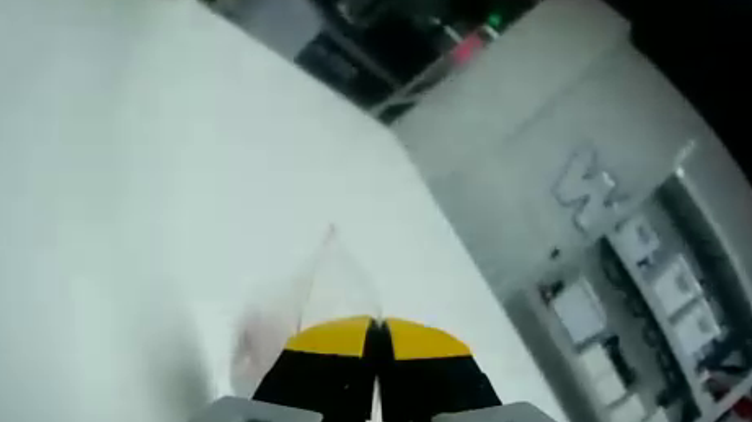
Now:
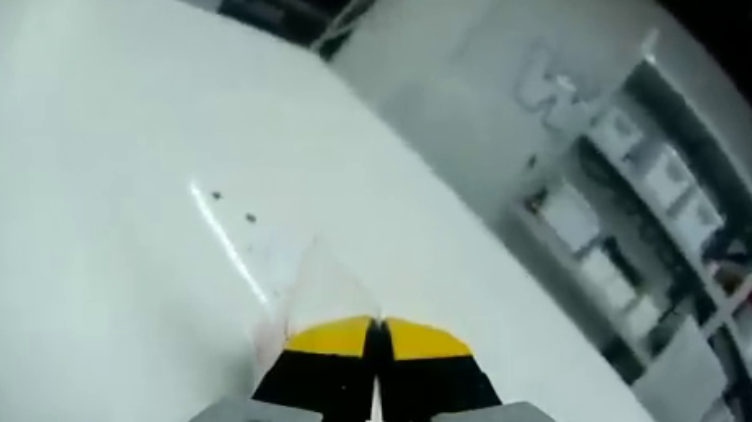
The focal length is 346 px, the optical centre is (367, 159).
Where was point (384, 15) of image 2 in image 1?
[448, 92]
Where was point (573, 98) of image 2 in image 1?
[605, 200]
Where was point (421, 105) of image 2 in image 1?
[465, 183]
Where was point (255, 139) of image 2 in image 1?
[349, 198]
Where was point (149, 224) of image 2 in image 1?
[295, 242]
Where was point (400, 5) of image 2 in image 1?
[464, 86]
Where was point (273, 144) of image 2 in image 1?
[360, 204]
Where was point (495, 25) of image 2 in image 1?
[547, 120]
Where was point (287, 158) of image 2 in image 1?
[368, 217]
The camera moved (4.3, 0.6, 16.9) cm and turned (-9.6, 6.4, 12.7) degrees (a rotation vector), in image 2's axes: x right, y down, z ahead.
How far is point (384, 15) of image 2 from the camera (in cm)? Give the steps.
Same point in image 1: (448, 92)
Lens distortion: too large to triangulate
Depth by eye ≈ 244.5 cm
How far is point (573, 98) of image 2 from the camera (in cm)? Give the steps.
Same point in image 1: (605, 200)
Lens distortion: too large to triangulate
Depth by eye ≈ 207.0 cm
